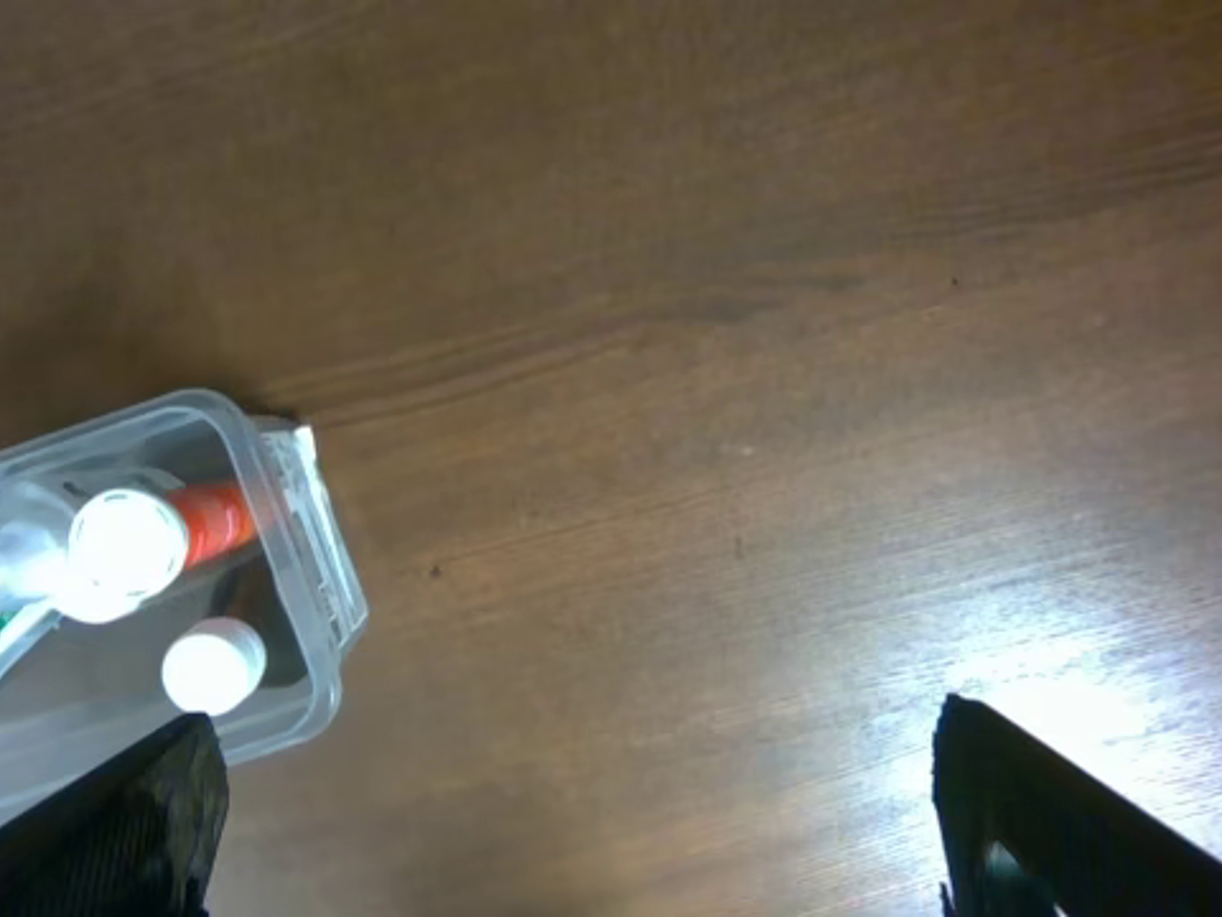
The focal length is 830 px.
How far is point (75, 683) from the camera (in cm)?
40.2
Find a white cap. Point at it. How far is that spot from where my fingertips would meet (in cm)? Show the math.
Where the fingertips would meet: at (543, 759), depth ≈ 9.5 cm
White cap: at (215, 658), depth ≈ 28.3 cm
Ahead = object depth - fingertip depth = 28.3 - 9.5 = 18.8 cm
Right of the fingertips ≈ -11.3 cm
Down from the fingertips ≈ 3.5 cm
Total distance = √(ahead² + right² + down²) = √(18.8² + (-11.3)² + 3.5²) = 22.2 cm
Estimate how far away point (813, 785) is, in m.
0.391
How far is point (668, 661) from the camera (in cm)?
38.9
